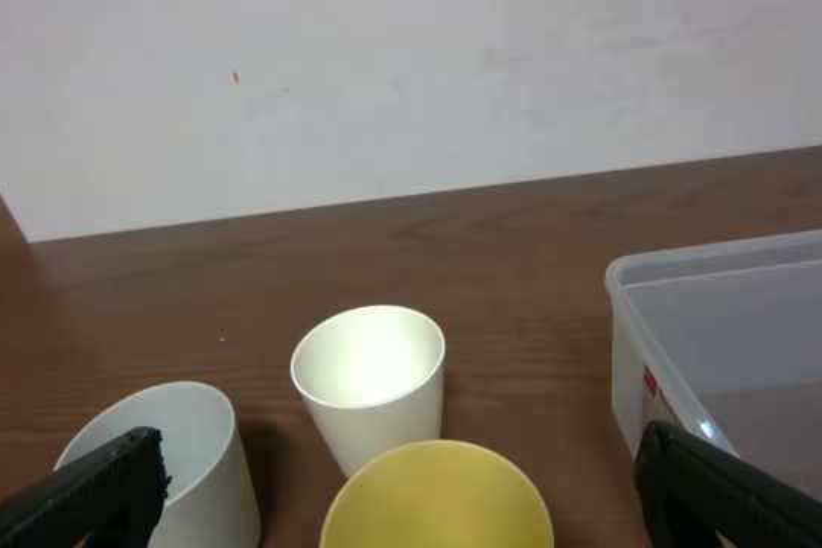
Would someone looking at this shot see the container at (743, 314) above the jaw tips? yes
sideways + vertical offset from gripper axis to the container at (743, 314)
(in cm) right by 19.5, then down by 6.6
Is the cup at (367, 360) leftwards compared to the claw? yes
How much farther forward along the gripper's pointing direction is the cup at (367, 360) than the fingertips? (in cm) 17.1
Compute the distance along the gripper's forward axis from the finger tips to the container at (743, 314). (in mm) 163
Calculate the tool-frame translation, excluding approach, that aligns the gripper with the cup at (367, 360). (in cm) left by 1.3, then down by 10.3
